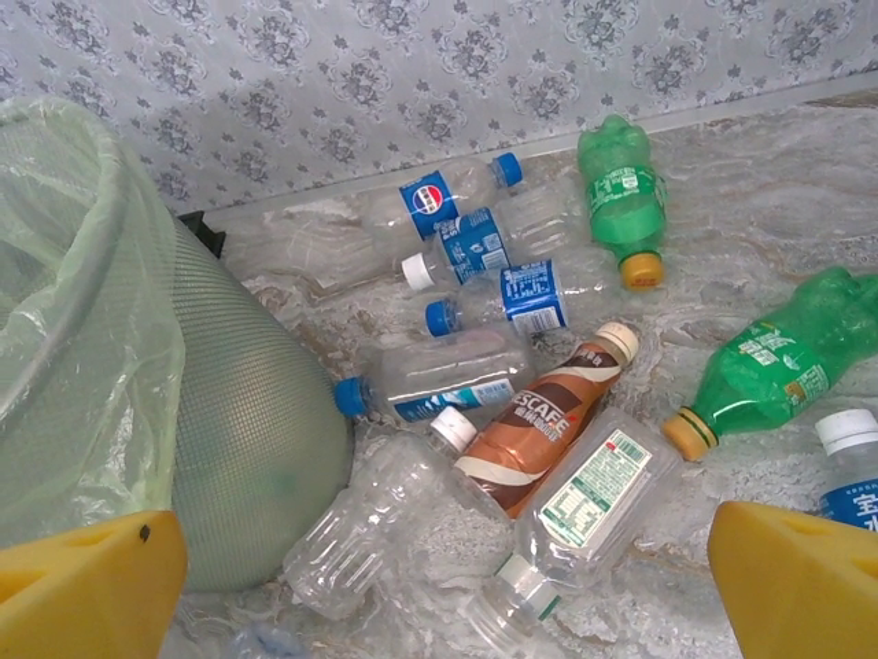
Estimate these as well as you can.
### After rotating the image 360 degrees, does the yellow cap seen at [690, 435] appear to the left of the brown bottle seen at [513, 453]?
no

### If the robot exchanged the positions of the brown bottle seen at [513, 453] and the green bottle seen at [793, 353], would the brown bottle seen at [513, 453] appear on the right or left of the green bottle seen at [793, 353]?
right

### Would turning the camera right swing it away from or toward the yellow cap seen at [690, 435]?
toward

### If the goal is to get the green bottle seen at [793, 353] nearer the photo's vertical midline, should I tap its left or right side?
right

